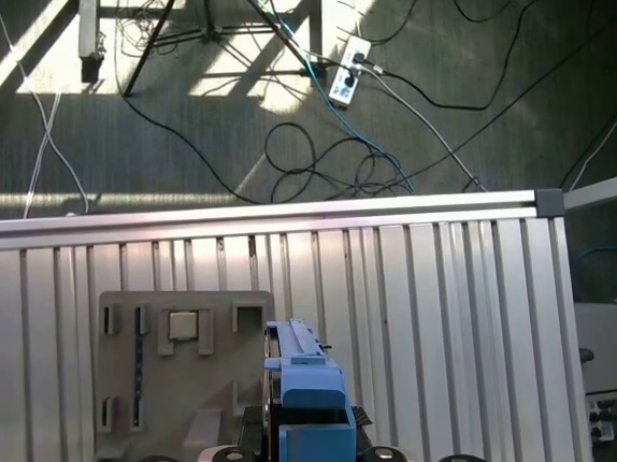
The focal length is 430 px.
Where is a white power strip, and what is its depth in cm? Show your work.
Location: (346, 80)
Edges: (337, 104), (361, 39)
Size in the image = sqrt((361 - 337)**2 + (104 - 39)**2) = 69 px
Physical size ~ 24.3 cm
Depth = focal length * physical size / size in the image = 430 * 24.3 / 69 = 151.4 cm
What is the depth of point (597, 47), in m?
1.511
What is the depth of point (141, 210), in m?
1.367
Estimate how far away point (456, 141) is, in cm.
146.1
